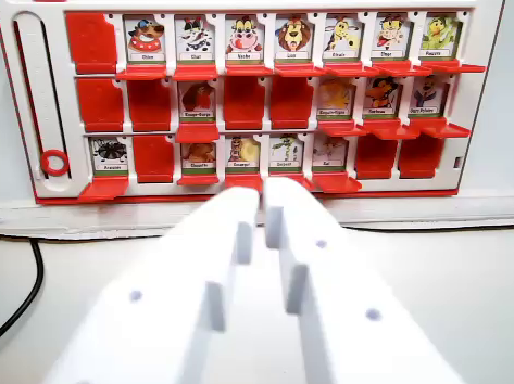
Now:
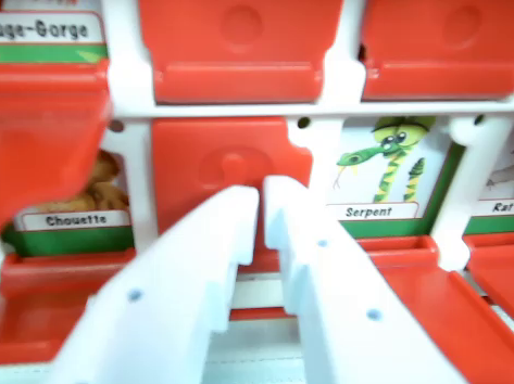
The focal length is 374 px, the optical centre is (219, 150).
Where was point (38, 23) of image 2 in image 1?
[200, 113]
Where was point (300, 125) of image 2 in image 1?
[259, 135]
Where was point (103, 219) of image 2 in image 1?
[206, 165]
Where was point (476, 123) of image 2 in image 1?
[304, 135]
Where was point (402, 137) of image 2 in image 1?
[289, 140]
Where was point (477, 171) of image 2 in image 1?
[308, 150]
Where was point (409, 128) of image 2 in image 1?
[290, 137]
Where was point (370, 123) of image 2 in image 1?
[279, 136]
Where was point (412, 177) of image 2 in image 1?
[294, 152]
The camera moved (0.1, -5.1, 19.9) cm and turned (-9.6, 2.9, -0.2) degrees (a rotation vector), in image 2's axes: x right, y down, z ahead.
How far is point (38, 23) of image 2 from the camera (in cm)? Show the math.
Same point in image 1: (200, 113)
Lens distortion: small
With the camera's turn undone = (200, 113) rotated by (9.6, -2.9, 0.2) degrees = (180, 48)
Shift in x = 180 - 38 = 142 px
Pixels from centre = 180 - 219 = -39 px
Depth = (focal length * move right - pixels from centre * move ahead) / shift = (374 * 0.1 - (-39) * 19.9) / 142 = (37.4 - (-776.1)) / 142 = 813.5 / 142 = 5.7 cm
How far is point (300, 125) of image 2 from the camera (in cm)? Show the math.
Same point in image 1: (259, 135)
Lens distortion: small
With the camera's turn undone = (259, 135) rotated by (9.6, -2.9, 0.2) degrees = (241, 72)
Shift in x = 241 - 300 = -59 px
Pixels from centre = 241 - 219 = 22 px
Depth = (focal length * move right - pixels from centre * move ahead) / shift = (374 * 0.1 - 22 * 19.9) / (-59) = (37.4 - 437.8) / (-59) = -400.4 / (-59) = 6.8 cm
